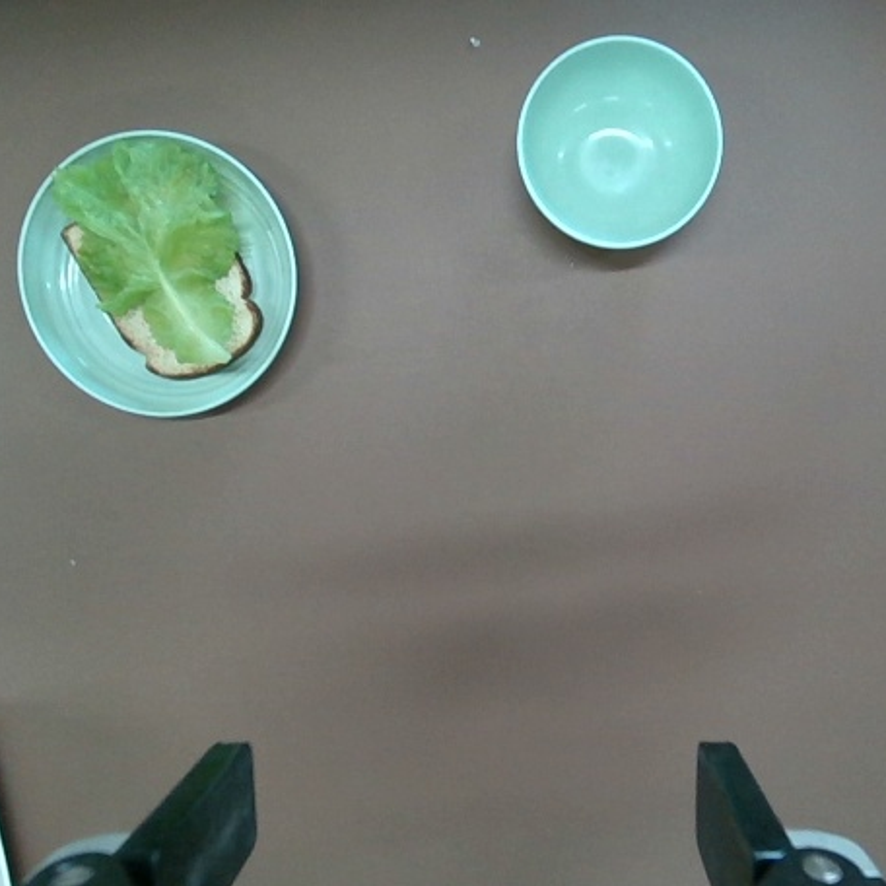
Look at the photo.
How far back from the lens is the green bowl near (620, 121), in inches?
20.7 inches

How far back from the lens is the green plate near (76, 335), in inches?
21.6 inches

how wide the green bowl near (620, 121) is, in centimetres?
13.4 centimetres

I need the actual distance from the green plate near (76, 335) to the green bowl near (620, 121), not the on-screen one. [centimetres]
42.2 centimetres

